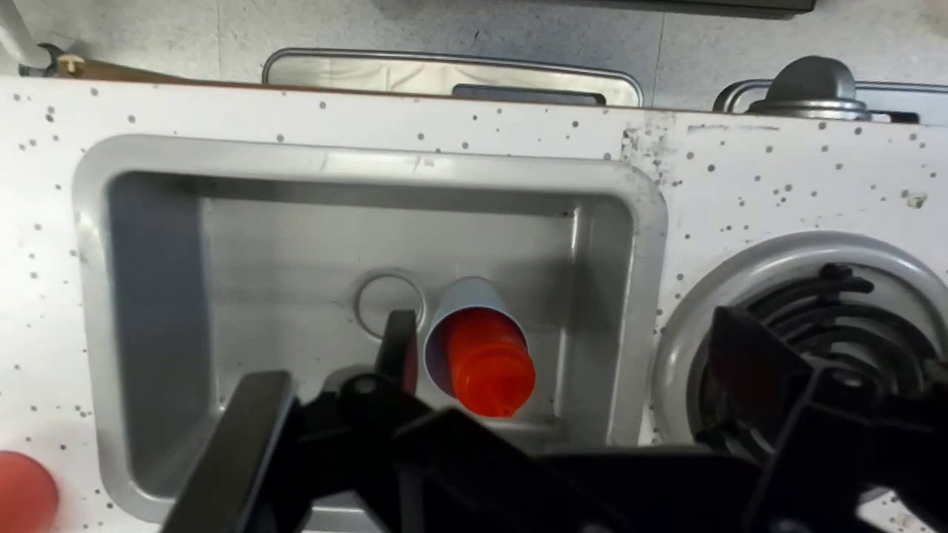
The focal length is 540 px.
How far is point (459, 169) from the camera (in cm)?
22.9
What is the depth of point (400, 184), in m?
0.231
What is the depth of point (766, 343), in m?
0.133
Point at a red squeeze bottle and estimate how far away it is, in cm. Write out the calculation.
Location: (489, 357)
Opposite edges: (450, 369), (528, 355)
Size in the image = √((528 - 450)² + (369 - 355)²) = 79 px
Real size ≈ 3.3 cm
Depth = focal length · real size / size in the image = 540 · 3.3 / 79 = 22.6 cm
